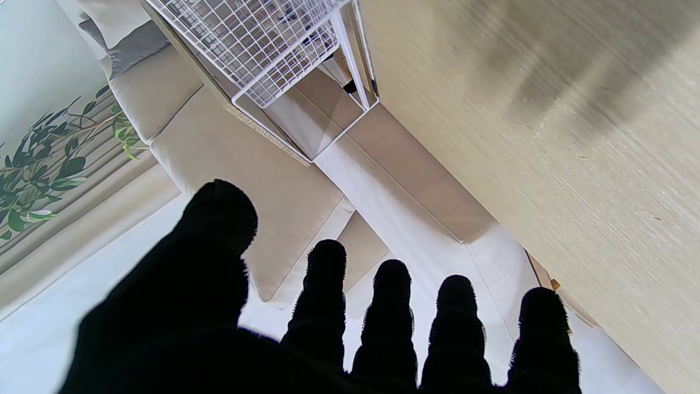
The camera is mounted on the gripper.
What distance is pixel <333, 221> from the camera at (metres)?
0.537 metres

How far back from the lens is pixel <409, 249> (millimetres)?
499 millimetres

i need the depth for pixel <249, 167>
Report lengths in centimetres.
56.0 centimetres

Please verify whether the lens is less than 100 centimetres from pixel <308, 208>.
Yes

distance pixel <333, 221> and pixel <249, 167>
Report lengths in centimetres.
19.0 centimetres

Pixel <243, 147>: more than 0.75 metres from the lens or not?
No

